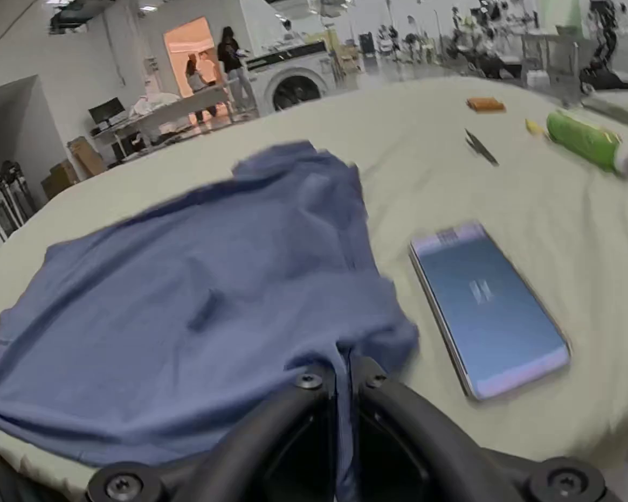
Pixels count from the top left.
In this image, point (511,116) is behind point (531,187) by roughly twenty-one centimetres.
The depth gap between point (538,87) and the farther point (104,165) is two hundred two centimetres.
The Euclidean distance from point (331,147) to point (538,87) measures four hundred twenty-one centimetres.
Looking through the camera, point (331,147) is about fifty-six centimetres away.
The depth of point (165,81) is five hundred ninety-four centimetres.
